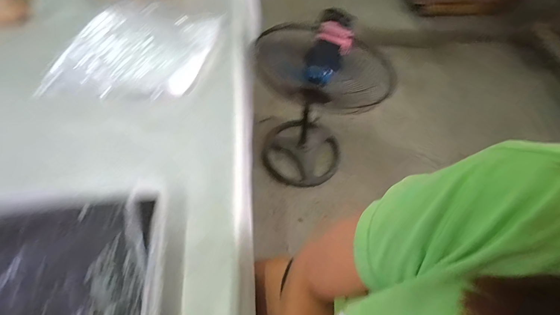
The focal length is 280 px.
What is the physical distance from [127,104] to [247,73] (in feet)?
1.053

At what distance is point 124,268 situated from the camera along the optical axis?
326 millimetres

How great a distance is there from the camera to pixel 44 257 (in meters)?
0.331

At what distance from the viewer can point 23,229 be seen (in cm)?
34.4

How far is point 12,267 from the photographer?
32.7 cm

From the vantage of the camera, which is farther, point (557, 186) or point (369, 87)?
point (369, 87)

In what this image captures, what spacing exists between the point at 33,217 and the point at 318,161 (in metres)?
1.228

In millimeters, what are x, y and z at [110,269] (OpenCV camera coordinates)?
(-193, 128, 326)

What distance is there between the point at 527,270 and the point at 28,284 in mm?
449

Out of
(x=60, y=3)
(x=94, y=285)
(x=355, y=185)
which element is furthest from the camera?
(x=355, y=185)

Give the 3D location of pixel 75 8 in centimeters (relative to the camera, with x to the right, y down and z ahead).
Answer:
(-57.1, -41.8, 78.7)

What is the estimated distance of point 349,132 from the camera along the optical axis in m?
1.555

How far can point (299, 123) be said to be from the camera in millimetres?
1497

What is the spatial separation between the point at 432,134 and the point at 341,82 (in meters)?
0.972

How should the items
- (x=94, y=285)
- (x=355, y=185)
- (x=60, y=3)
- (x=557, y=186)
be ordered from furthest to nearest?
(x=355, y=185), (x=60, y=3), (x=94, y=285), (x=557, y=186)

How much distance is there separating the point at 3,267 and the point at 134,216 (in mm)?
144

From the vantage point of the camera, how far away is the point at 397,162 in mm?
1590

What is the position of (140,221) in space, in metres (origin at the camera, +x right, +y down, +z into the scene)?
(-0.171, 0.078, 0.350)

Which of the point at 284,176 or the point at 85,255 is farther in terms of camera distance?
the point at 284,176

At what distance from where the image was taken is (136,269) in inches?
12.84

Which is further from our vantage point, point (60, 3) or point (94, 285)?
point (60, 3)

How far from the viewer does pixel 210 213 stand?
17.56 inches

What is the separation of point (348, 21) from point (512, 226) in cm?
84.2
